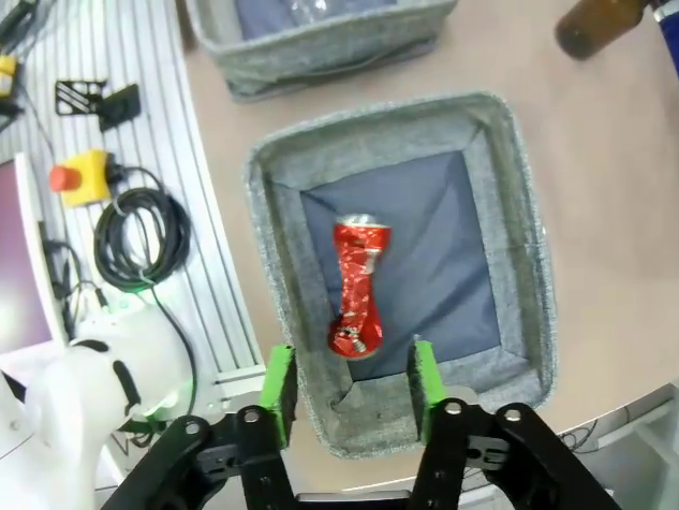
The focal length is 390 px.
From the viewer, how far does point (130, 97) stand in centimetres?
51.0

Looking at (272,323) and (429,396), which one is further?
(272,323)

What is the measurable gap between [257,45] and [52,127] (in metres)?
0.524

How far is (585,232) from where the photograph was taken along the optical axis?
36.0cm

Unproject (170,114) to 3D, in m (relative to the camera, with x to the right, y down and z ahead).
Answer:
(-0.250, -0.209, 0.513)

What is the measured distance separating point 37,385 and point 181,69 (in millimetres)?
468

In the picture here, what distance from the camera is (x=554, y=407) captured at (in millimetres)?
383

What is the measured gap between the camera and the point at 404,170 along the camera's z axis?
360 mm

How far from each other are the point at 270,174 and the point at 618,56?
0.426m

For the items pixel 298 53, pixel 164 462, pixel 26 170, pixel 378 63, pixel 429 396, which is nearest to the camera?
pixel 164 462

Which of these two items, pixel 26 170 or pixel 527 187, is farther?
pixel 26 170

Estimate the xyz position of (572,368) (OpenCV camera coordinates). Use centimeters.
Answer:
(26.7, 12.9, 37.7)

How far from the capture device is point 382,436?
32.8 centimetres

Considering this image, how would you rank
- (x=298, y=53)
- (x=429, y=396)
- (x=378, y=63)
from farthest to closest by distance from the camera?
(x=378, y=63)
(x=298, y=53)
(x=429, y=396)

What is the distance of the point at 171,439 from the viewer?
0.093 metres

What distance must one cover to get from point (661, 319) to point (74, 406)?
0.673 meters

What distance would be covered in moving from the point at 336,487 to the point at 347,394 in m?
0.143

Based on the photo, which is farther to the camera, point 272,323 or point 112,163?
point 112,163

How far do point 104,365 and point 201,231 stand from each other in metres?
0.232

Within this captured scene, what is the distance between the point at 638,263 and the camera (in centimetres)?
35.9

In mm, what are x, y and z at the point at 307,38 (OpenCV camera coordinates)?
(-24, -163, 261)

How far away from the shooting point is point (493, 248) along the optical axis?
0.358 m

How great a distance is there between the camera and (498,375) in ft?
1.162
